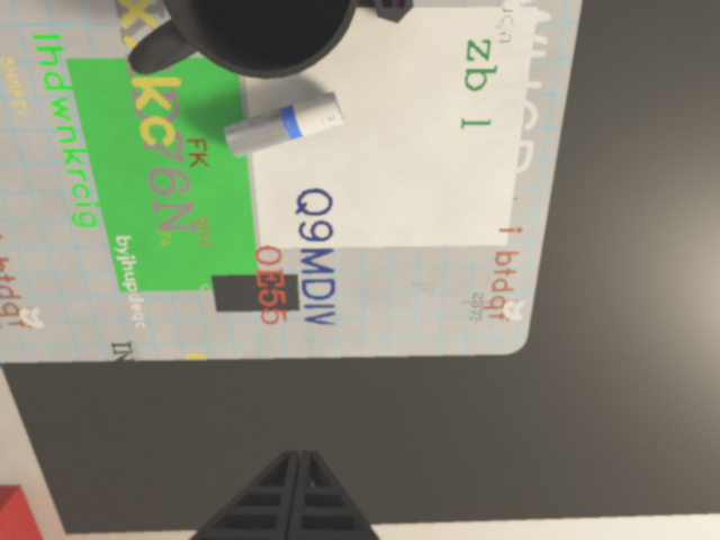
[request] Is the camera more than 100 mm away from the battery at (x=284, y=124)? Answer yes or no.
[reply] Yes.
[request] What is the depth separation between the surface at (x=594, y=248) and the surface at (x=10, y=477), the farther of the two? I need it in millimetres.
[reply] Around 946 mm.
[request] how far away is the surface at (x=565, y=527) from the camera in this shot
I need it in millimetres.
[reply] Around 1406 mm.
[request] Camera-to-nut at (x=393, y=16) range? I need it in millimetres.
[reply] Around 260 mm.
